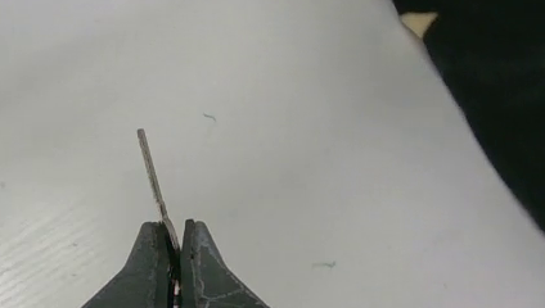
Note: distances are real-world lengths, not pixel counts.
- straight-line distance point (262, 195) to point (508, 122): 7.0 in
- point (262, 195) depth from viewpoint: 15.8 in
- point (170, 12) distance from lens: 17.8 in
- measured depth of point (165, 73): 16.8 in
